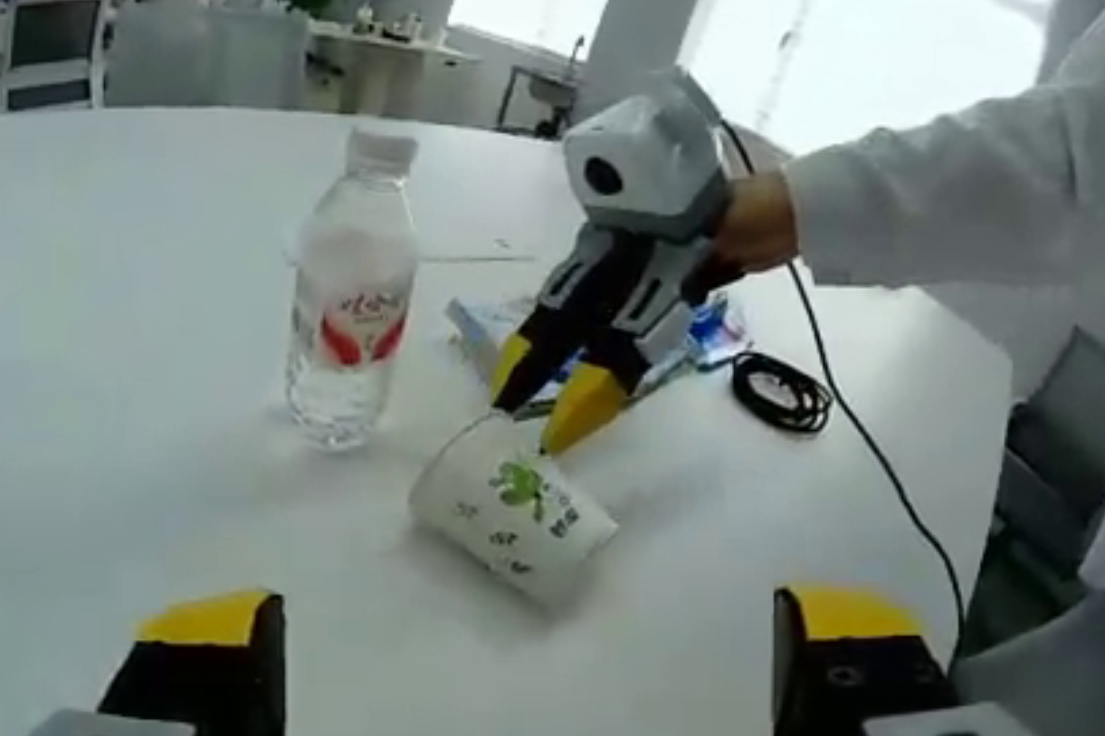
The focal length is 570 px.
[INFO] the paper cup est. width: 5.8 cm
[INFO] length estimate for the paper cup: 8.5 cm
